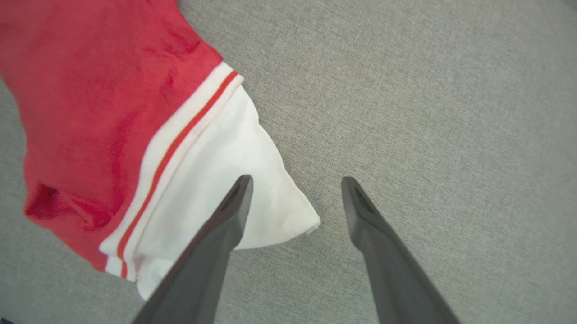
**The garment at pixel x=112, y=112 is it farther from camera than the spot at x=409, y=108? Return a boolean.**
False

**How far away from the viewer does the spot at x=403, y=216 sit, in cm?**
It's about 15.8 cm away.

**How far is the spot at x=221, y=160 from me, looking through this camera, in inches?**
I'd say 5.0 in.

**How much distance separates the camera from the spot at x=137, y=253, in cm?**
Estimated at 12.0 cm.

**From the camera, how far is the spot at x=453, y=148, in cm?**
Roughly 16.7 cm.

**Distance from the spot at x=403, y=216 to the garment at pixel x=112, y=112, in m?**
Just about 0.192 m.

